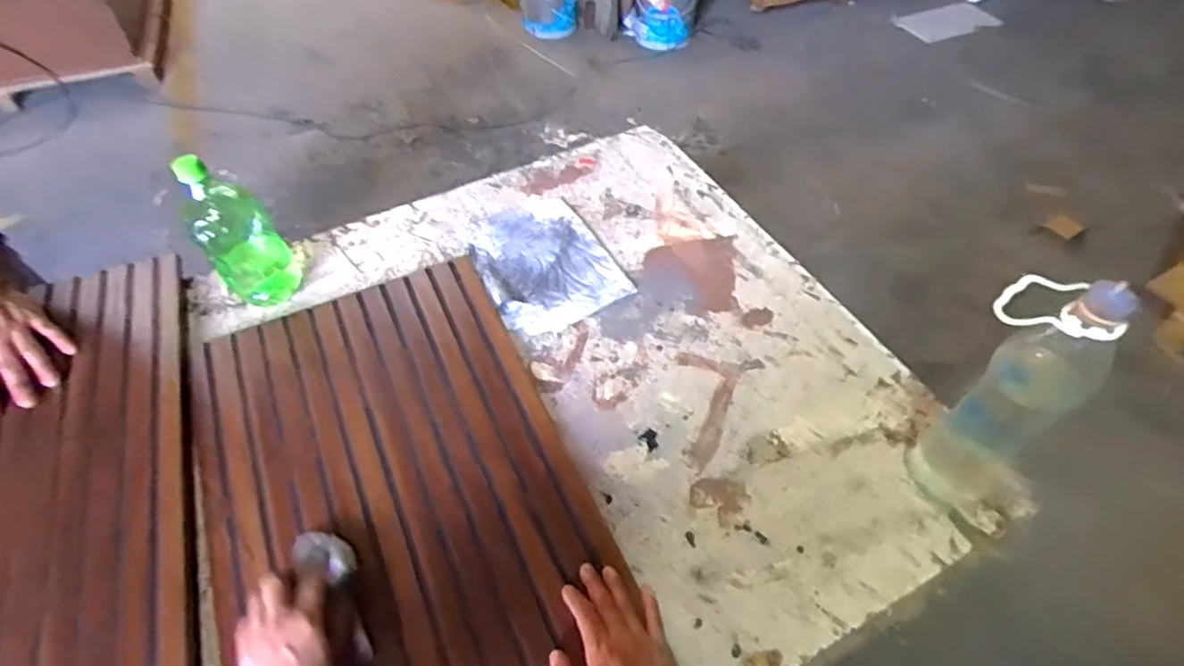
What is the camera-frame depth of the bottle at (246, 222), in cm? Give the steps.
Edges: (172, 160), (289, 299)
Real span across the view ≈ 22.2 cm
Span in pixels = √((289 - 172)² + (299 - 160)²) = 182 px
Focal length ≈ 630 px
Distance = focal length · real span / span in pixels = 630 · 22.2 / 182 = 76.8 cm
